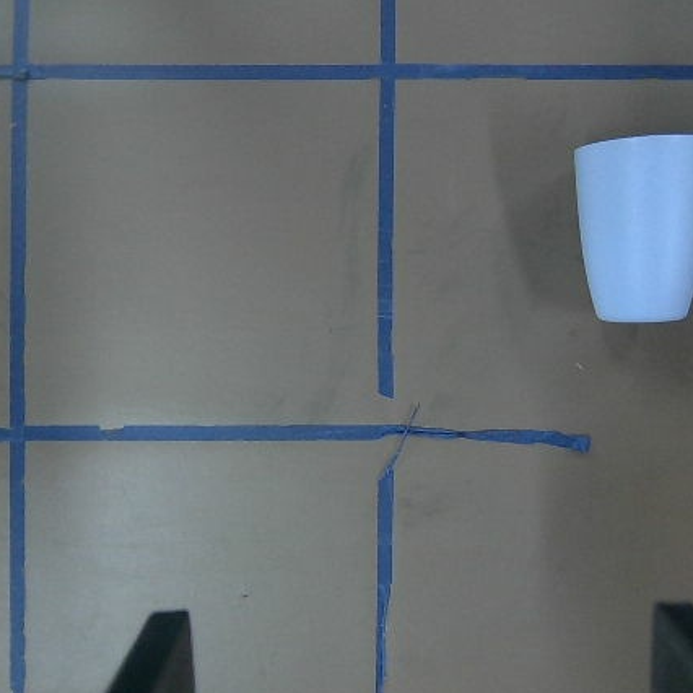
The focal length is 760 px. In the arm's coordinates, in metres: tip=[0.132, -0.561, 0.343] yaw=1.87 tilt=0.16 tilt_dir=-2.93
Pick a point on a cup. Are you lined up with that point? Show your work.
Cup: pixel (641, 186)
Where the gripper would land: (378, 464)
Offset right in the picture ≈ 0.153 m
Offset up in the picture ≈ 0.165 m
Picture right, in the arm's axes = (cos(yaw), sin(yaw)) = (cos(1.87), sin(1.87)) = (-0.295, 0.956)
Picture up, in the arm's axes = (-sin(yaw), cos(yaw)) = (-0.956, -0.295)
Move = offset right × picture right + offset up × picture up = 0.153 × (-0.295, 0.956) + 0.165 × (-0.956, -0.295) = (-0.203, 0.098) m
Goal = tip + move = (0.132, -0.561) + (-0.203, 0.098) = (-0.071, -0.463) m
Distance to move = √((-0.203)² + 0.098²) = 0.225 m
Lined up (within 0.02 m)? 0.225 ≥ 0.02, so no
